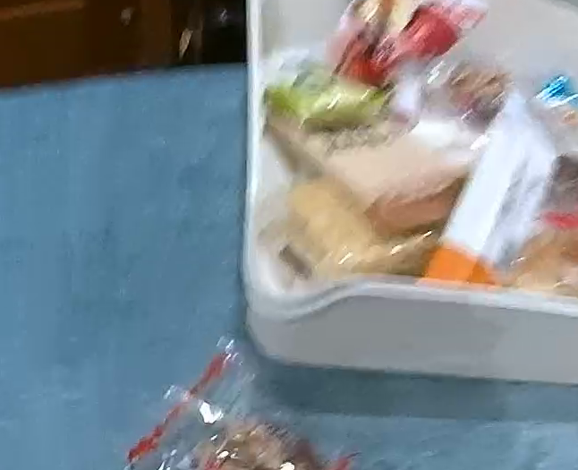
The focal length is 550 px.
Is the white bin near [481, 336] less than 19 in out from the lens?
Yep.
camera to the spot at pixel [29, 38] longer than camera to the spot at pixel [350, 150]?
Yep.
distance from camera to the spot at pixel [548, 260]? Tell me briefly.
Around 10.4 in.
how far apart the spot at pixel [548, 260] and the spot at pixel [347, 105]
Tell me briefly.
Somewhere around 5.2 in.
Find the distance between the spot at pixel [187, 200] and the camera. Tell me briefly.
Roughly 11.4 in.
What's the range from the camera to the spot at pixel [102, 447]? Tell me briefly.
Approximately 8.1 in.
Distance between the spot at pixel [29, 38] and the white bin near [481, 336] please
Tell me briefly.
Just about 52.6 in.
